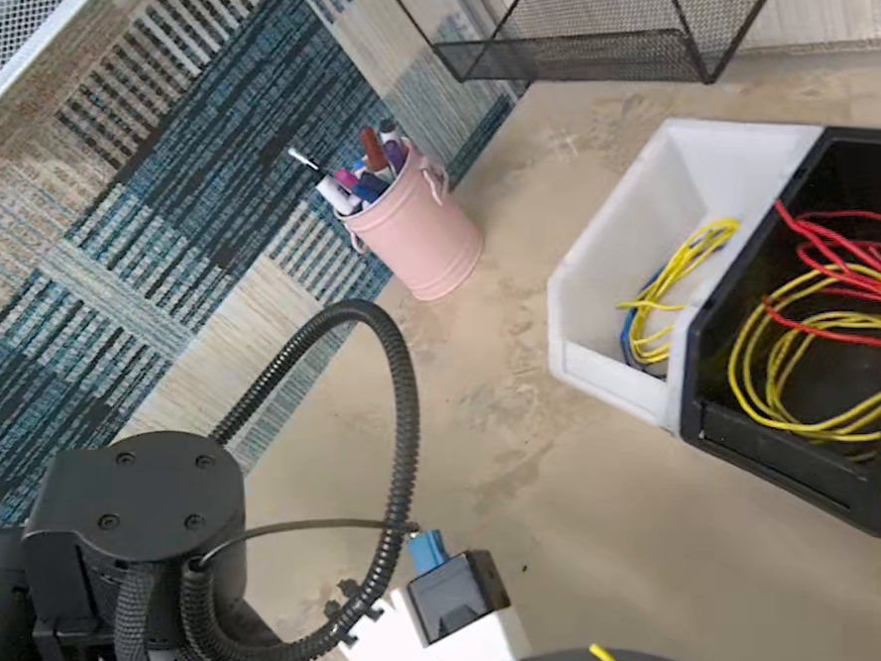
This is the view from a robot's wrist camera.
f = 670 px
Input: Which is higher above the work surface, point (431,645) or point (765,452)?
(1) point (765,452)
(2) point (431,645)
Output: 2
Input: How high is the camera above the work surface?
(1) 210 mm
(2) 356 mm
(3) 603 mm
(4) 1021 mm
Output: 2
